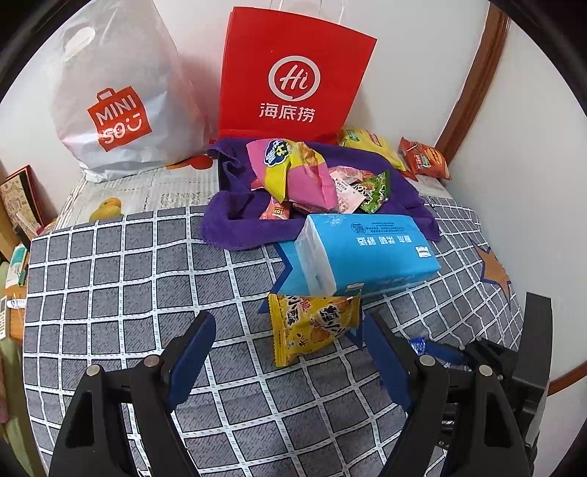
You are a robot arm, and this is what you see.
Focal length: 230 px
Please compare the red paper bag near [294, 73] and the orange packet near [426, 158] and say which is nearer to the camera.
the red paper bag
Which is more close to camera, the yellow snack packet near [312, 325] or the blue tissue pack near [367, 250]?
the yellow snack packet
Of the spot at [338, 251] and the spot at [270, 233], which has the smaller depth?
the spot at [338, 251]
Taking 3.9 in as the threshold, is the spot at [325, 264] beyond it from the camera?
yes
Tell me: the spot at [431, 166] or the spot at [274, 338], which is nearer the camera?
the spot at [274, 338]
